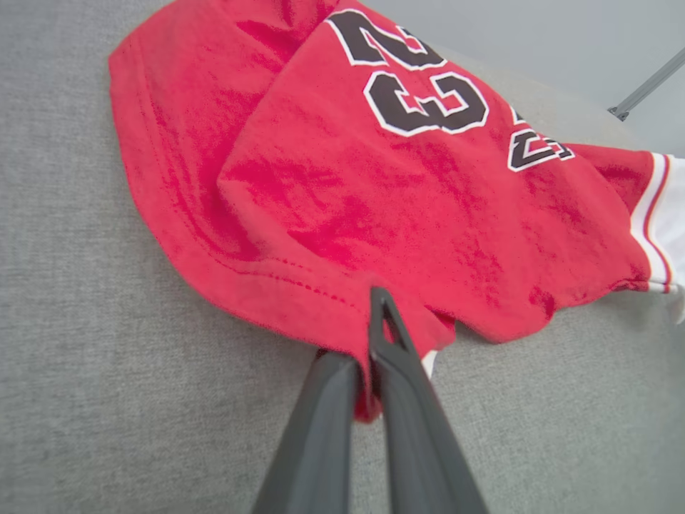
A string stretched from point [9, 160] to point [670, 90] would measure 153.5 cm.
In this image, the depth of point [536, 260] is roughly 20.7 cm.
The distance separating point [536, 260] and point [631, 88] is roughly 118.0 cm.
Point [284, 140] lies at roughly 16.2 cm from the camera.
From where the picture was taken, point [460, 380] is about 17.5 cm away.
From the lens, point [265, 380] is about 14.3 cm away.
The Euclidean distance from point [265, 380] to point [284, 140] measures 10.3 cm.
From the viewpoint of this photo, point [631, 88] is 96.1 cm away.
